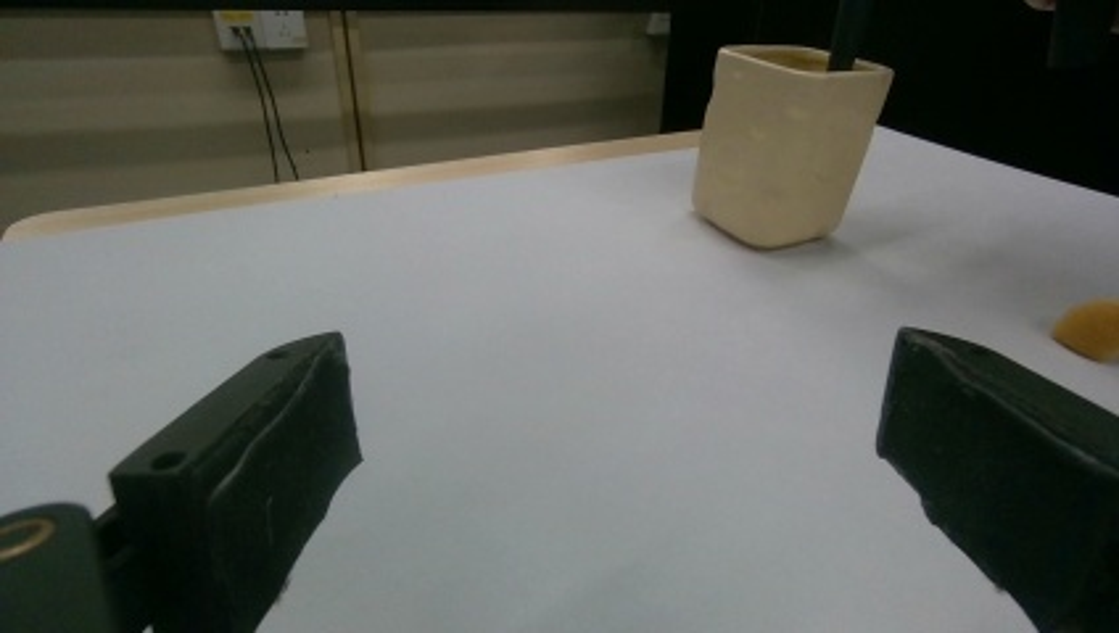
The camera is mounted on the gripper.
Q: Would a ruler show the cup as wider than 6 cm?
[A] No
[B] Yes
A: [B] Yes
Q: Give me the depth of the cup.
[A] 18.8 cm
[B] 32.3 cm
A: [B] 32.3 cm
